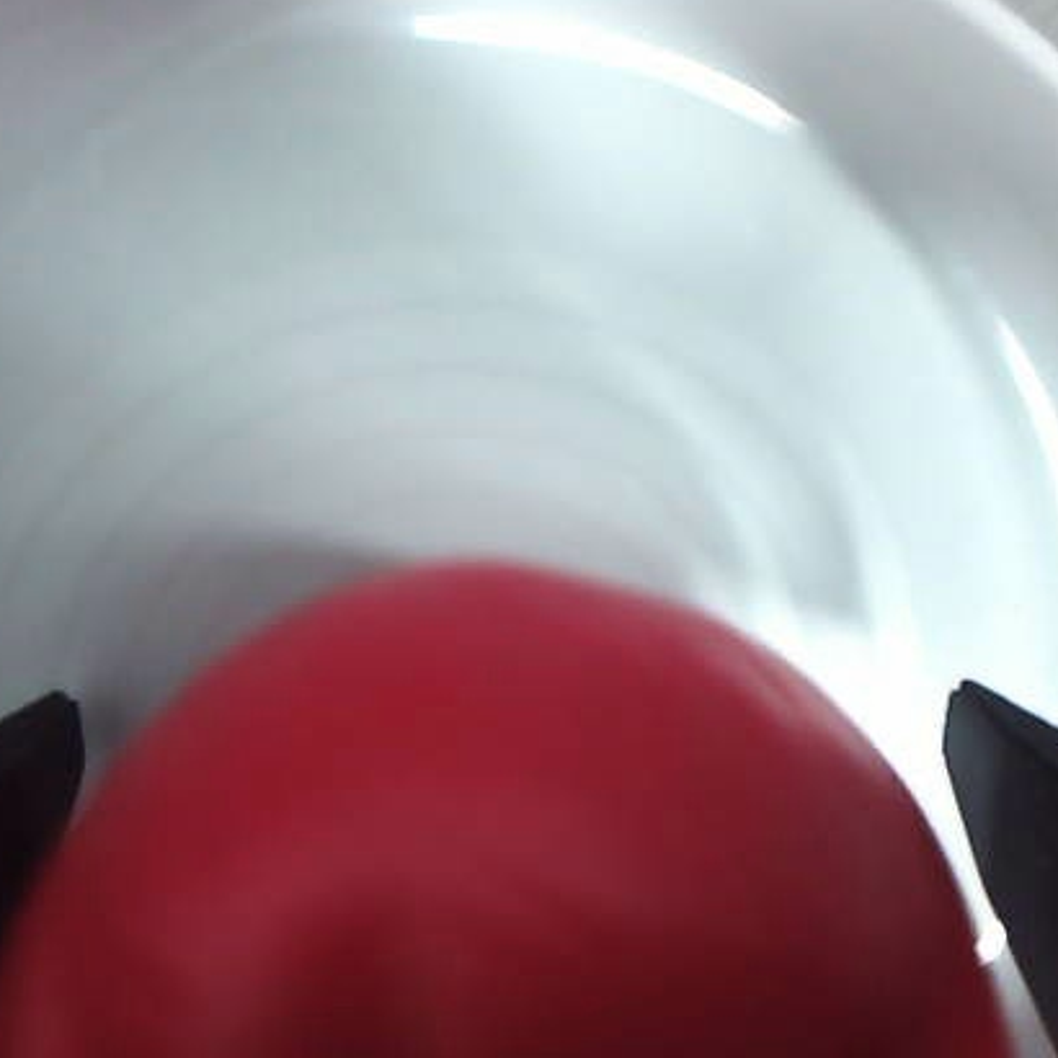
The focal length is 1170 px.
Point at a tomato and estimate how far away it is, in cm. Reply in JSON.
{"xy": [499, 855], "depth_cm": 9.2}
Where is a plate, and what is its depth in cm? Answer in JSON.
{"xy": [450, 205], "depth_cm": 11.9}
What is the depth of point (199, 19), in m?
0.11
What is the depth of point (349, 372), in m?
0.12
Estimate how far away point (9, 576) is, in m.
0.12
